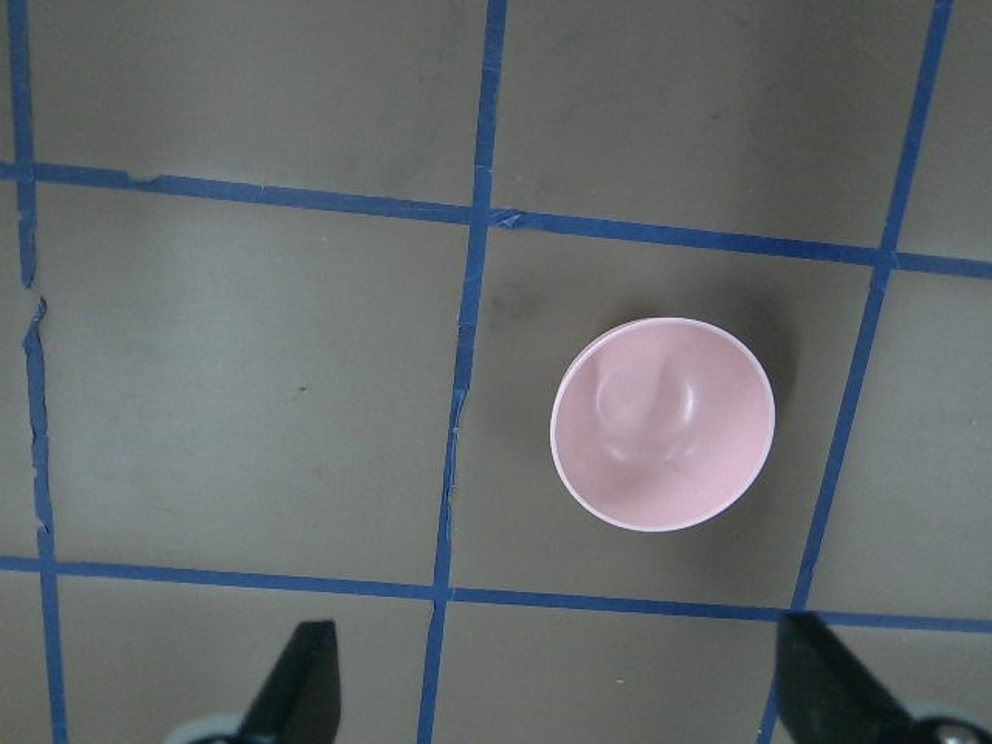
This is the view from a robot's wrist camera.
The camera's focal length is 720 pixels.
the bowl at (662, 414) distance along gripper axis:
273 millimeters
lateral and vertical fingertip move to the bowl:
83 millimeters to the right, then 5 millimeters up
